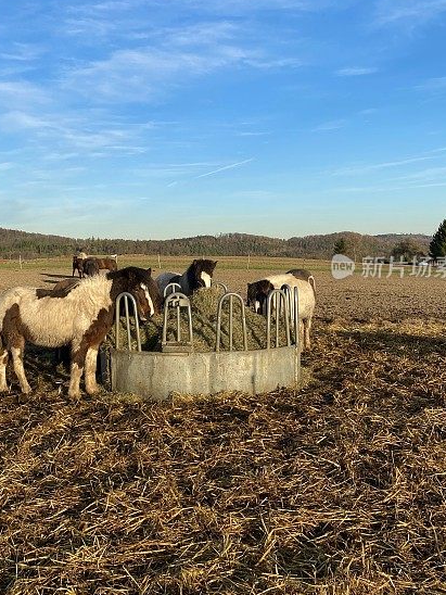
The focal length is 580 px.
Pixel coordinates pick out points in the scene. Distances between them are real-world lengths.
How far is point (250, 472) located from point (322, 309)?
14.5m

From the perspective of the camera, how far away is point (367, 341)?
1222 centimetres

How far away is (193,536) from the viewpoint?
410 cm

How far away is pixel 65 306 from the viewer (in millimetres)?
7544

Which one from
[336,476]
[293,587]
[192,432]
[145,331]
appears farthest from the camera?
[145,331]

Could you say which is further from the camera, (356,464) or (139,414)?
(139,414)

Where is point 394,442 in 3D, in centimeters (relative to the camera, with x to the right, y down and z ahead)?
(173, 146, 603)

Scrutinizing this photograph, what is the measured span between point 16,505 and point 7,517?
167 millimetres

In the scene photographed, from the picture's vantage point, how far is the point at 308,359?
1016cm

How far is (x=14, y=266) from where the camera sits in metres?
60.9

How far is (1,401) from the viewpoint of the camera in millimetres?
7367

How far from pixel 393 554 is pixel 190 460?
2072 mm

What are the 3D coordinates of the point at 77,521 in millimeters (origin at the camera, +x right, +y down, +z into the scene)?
(-1062, 1629, 4242)

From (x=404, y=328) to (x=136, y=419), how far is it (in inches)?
376

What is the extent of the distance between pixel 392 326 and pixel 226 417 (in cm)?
919

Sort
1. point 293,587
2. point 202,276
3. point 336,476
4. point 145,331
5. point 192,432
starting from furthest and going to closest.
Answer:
point 202,276
point 145,331
point 192,432
point 336,476
point 293,587

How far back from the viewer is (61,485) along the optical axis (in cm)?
490

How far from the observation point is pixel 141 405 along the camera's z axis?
705 centimetres

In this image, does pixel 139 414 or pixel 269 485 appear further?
pixel 139 414

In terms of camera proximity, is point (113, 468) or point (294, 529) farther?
point (113, 468)

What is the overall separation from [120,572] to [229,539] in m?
0.78

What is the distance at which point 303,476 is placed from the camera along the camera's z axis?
5137 mm

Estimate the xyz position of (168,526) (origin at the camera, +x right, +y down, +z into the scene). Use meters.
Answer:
(-0.39, 1.64, 4.23)
